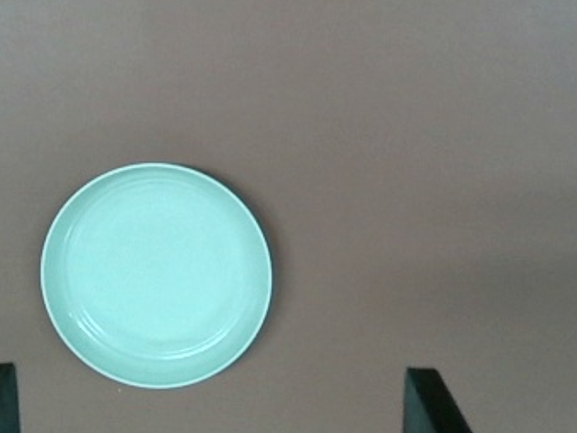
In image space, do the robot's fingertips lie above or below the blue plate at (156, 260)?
Below.
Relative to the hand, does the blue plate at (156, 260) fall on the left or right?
Left.
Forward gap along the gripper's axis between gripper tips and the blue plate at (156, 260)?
16.1 in.
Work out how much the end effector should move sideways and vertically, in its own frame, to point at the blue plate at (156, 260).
3.0 in left / 3.6 in down.
